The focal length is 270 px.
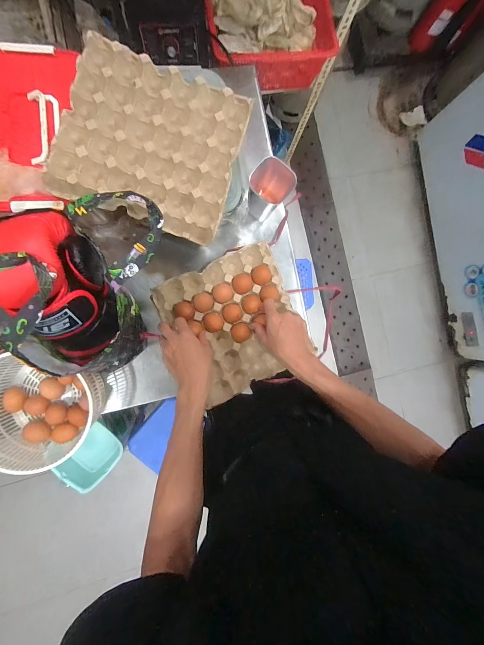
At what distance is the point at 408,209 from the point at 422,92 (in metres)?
0.700

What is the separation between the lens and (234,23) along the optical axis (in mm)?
804

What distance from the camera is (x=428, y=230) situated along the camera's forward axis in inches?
60.82

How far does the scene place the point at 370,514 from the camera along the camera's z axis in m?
0.388

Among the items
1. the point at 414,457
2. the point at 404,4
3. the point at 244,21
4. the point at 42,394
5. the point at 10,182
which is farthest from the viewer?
the point at 404,4

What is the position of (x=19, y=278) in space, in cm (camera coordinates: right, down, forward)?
(-30.1, -6.0, 36.8)

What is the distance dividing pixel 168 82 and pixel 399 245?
4.722 ft

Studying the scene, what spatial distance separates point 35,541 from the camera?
1476 millimetres

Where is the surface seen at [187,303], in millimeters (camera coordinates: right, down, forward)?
(-119, -41, 593)

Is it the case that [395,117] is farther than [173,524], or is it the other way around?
[395,117]

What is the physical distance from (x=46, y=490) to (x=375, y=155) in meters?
2.648

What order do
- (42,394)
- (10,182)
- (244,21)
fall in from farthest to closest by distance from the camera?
1. (244,21)
2. (42,394)
3. (10,182)

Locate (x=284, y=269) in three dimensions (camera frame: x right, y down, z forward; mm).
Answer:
(110, -138, 708)

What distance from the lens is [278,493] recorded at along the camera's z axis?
448 millimetres

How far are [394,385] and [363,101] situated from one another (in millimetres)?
1683

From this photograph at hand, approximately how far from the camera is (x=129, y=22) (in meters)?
0.826

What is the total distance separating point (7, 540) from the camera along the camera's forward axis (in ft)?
4.598

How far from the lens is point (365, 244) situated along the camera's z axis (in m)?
1.551

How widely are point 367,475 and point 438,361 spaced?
1.428 m

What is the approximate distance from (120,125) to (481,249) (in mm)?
1589

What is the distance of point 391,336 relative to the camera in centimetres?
157.9

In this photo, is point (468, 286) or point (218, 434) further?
point (468, 286)

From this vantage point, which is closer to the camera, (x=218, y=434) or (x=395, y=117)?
(x=218, y=434)
